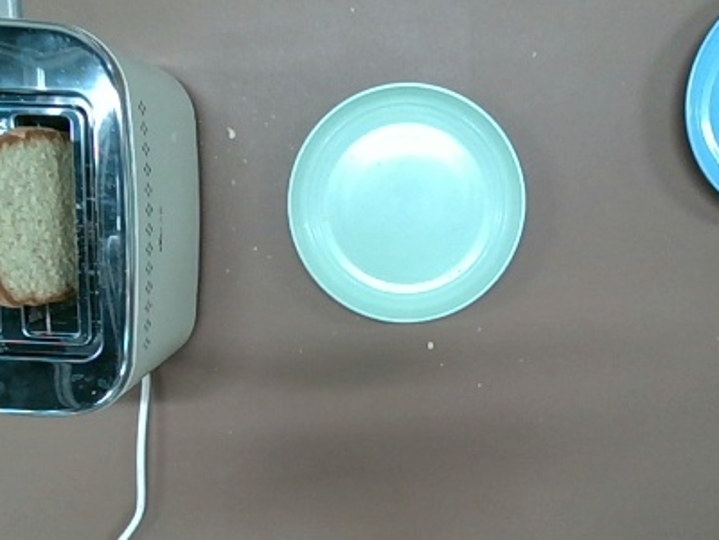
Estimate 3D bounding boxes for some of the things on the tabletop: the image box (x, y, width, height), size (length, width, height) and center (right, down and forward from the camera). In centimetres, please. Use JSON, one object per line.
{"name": "blue plate", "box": [288, 83, 237, 239], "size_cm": [19.3, 19.2, 1.9], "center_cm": [3.9, -5.6, 60.2]}

